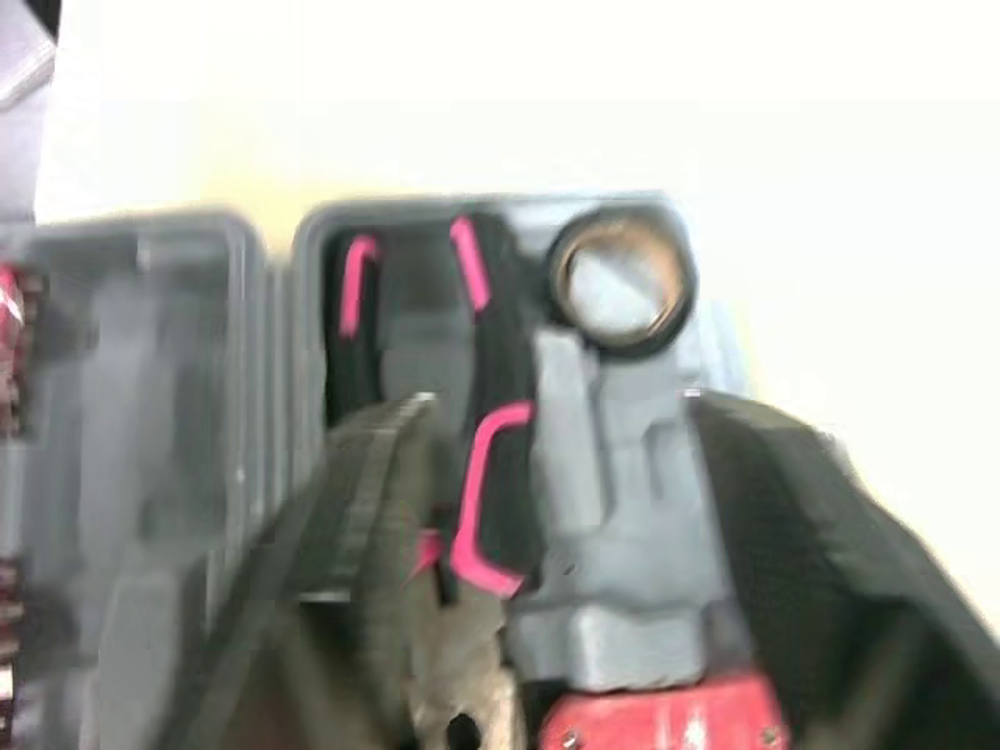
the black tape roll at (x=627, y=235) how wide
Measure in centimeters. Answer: 4.3 centimeters
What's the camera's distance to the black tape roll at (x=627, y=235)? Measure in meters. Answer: 0.178 meters
